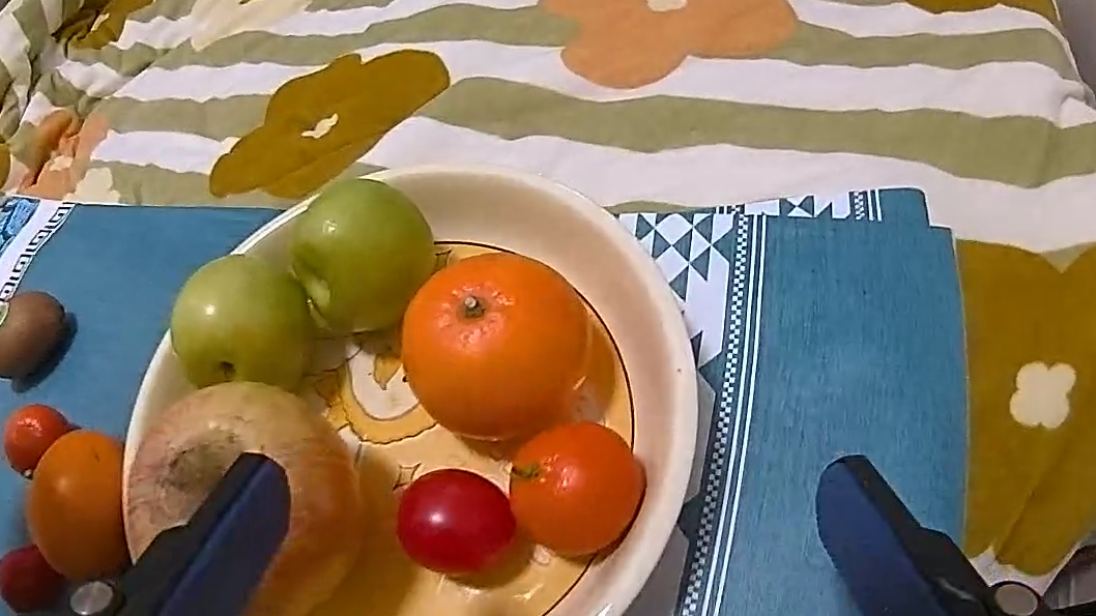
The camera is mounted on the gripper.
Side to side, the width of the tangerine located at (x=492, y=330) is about 5.5 cm.
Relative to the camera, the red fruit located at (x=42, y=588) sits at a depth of 18.4 cm.
